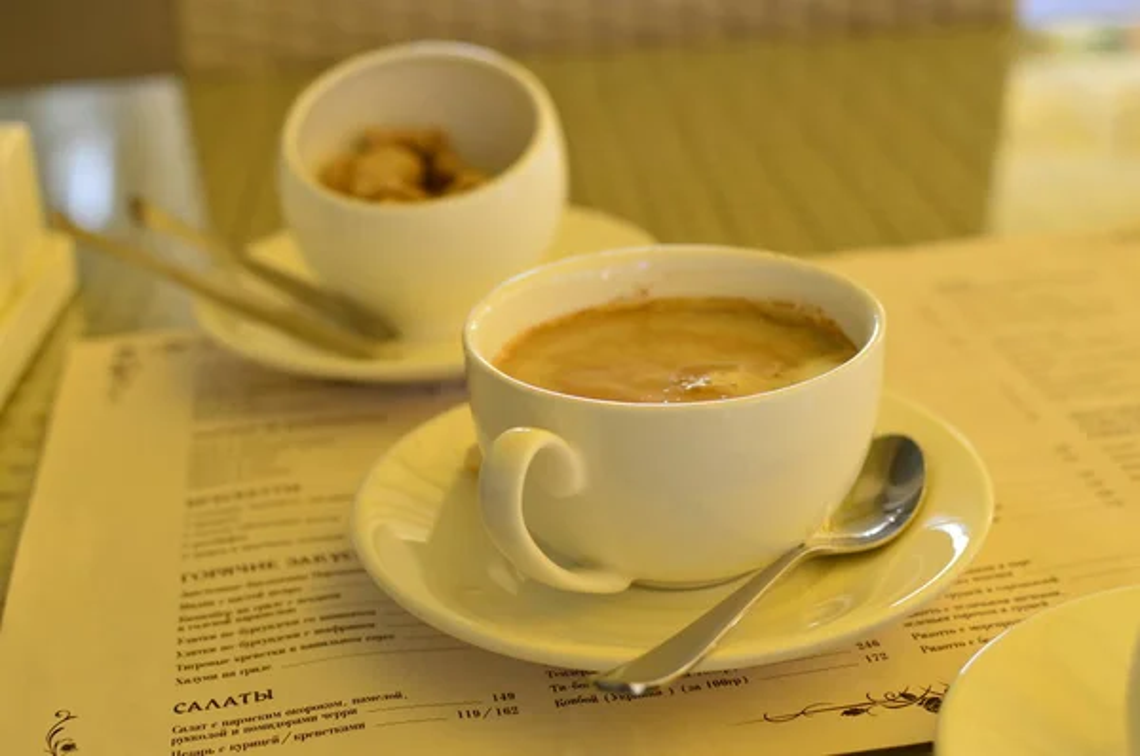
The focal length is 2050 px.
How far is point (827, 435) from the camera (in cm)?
47.0
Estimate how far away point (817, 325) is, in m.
0.520
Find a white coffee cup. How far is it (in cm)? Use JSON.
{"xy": [665, 454], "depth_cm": 45.7}
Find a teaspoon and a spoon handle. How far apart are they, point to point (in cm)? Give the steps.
Teaspoon: at (836, 538), depth ≈ 48.9 cm
Spoon handle: at (696, 635), depth ≈ 44.7 cm
Difference across the image ≈ 4.0 cm
Depth difference = 48.9 - 44.7 = 4.2 cm
Total distance = √(difference across the image² + depth difference²) = √(4.0² + 4.2²) = 5.8 cm
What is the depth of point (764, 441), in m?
0.460
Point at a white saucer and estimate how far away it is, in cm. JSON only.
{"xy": [620, 625], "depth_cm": 47.0}
